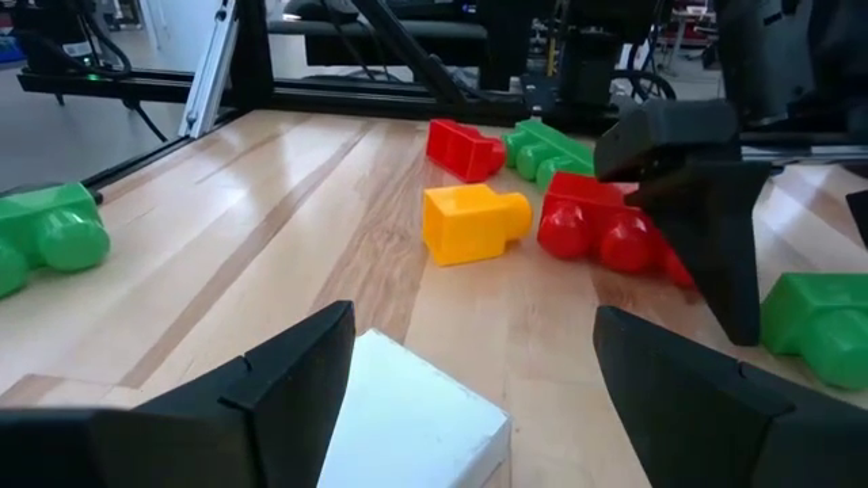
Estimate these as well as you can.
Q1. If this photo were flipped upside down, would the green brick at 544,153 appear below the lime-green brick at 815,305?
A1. yes

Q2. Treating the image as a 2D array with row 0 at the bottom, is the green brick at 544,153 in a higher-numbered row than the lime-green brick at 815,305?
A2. yes

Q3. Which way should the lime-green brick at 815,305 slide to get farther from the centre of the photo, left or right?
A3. right

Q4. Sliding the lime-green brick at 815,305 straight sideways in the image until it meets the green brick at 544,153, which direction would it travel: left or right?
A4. left

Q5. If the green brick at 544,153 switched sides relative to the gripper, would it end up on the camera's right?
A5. no

